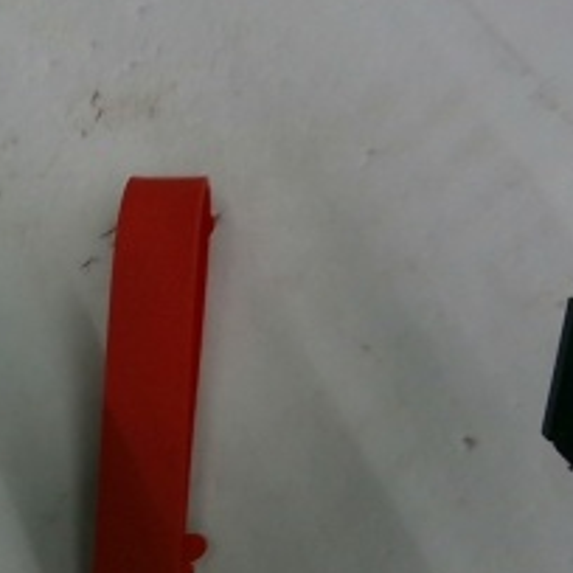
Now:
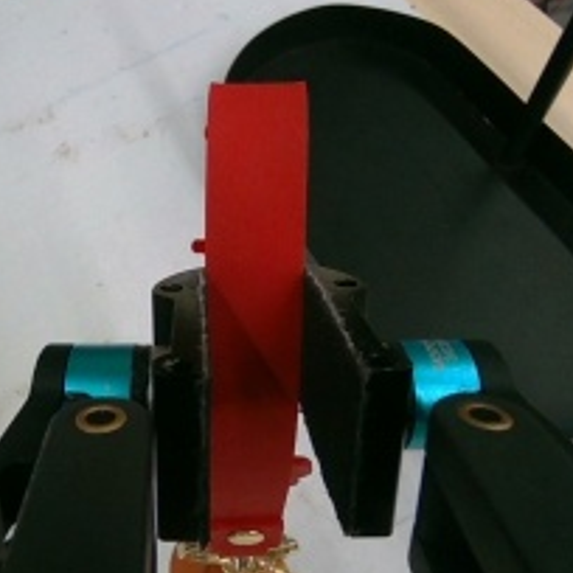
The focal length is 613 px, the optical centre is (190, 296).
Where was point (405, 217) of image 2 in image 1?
out of view
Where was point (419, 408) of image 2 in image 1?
on the gripper
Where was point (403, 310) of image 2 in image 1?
out of view
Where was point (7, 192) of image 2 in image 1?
out of view
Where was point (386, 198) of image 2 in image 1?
out of view
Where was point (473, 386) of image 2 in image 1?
on the gripper
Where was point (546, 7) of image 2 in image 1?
out of view
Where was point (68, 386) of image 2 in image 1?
on the gripper
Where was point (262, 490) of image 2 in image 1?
moved
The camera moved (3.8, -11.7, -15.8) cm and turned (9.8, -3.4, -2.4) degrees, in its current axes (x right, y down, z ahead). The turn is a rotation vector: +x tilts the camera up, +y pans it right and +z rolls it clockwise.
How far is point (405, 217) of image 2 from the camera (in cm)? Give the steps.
In image 1: out of view, so can't triangulate
Depth by eye ≈ 35.4 cm
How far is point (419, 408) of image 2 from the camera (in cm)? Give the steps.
In image 1: it moves with the camera, so can't triangulate
Depth by eye ≈ 7.8 cm
